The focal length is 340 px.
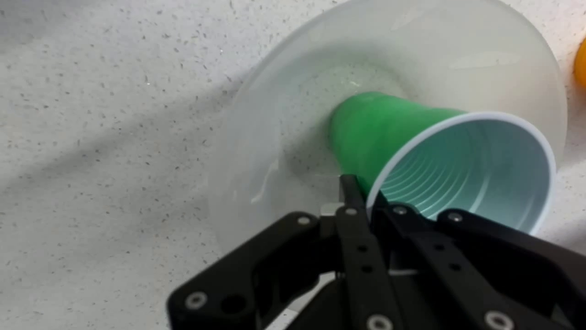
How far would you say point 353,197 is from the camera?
0.14m

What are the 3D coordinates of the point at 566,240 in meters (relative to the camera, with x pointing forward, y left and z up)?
(0.368, -0.297, -0.082)

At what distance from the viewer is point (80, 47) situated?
0.666 feet

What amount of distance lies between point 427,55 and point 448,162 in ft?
0.28

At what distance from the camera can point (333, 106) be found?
245 millimetres

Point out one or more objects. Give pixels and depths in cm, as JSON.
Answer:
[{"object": "green cup", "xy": [384, 126], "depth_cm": 16.1}]

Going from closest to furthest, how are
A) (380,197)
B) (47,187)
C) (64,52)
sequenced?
(380,197), (64,52), (47,187)

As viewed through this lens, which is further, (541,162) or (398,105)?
(398,105)

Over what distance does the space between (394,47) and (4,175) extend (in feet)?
0.93

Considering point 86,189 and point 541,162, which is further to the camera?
point 86,189

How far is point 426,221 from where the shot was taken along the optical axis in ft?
0.41

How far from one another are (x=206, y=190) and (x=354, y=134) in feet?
0.44

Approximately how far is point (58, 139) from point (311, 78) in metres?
0.18

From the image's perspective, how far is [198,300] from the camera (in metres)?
0.09

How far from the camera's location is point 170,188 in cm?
25.6

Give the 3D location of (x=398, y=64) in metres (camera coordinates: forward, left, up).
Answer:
(0.241, -0.074, 0.072)

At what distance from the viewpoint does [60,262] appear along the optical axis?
0.27 meters

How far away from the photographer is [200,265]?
0.30 m
